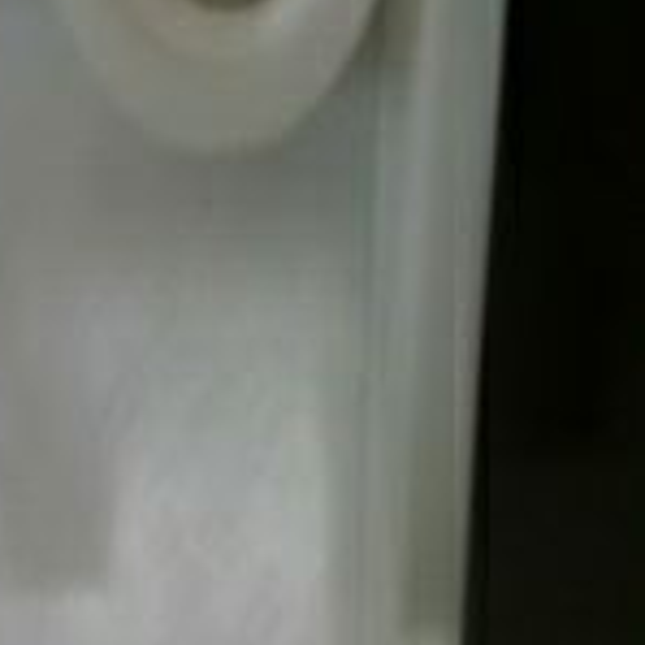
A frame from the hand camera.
Find the depth of pixel (222,534). (Unit: millimetres) Digits only.
103
Along the viewing direction, how far away is pixel (595,396)? (Unit: millimetres) Digits only.
104
Depth of pixel (222,348) from the viewer? (Unit: millimetres) Digits only.
98
